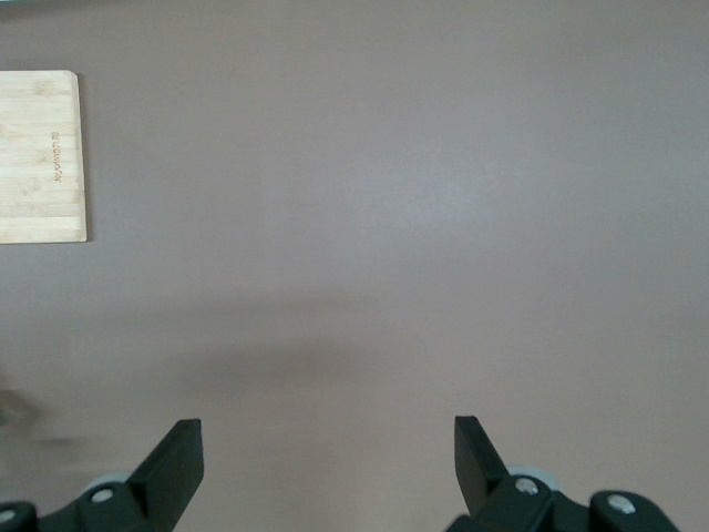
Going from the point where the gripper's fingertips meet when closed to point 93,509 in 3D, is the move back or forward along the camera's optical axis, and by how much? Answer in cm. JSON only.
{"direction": "back", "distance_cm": 6.5}

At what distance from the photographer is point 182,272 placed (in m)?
0.63

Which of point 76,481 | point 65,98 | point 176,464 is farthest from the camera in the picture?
point 76,481

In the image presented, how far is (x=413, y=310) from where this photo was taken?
2.057 feet

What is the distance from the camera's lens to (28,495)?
0.65m

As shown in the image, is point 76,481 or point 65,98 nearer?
point 65,98

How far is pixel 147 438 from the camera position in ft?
2.12

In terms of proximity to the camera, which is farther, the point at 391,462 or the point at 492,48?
the point at 391,462

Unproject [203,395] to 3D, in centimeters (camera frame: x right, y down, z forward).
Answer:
(-23.1, 19.1, 64.0)

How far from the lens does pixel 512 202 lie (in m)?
0.61

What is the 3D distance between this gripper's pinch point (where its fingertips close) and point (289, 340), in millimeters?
479

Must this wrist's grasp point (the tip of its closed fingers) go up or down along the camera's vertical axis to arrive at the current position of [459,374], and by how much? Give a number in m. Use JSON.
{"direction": "down", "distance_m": 0.097}

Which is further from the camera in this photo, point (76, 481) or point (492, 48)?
point (76, 481)

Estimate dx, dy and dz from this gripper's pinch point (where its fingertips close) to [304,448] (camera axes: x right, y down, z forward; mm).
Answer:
(-69, 213, 480)

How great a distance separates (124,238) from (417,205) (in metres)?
0.43

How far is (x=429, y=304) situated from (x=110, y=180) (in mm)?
498

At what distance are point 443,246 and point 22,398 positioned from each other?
67.1 cm

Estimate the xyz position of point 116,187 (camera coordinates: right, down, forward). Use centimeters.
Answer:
(-35.0, -11.6, 61.9)

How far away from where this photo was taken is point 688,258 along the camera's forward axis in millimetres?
615

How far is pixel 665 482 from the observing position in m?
0.64

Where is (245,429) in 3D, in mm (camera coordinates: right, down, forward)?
(-169, 244, 643)

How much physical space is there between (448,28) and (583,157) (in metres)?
0.27

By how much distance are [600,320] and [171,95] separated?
70.2 centimetres

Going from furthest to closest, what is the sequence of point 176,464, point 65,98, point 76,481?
point 76,481
point 65,98
point 176,464

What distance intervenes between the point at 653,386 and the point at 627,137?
1.199 feet

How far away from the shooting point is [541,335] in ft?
2.06

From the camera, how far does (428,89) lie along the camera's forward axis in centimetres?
60.3
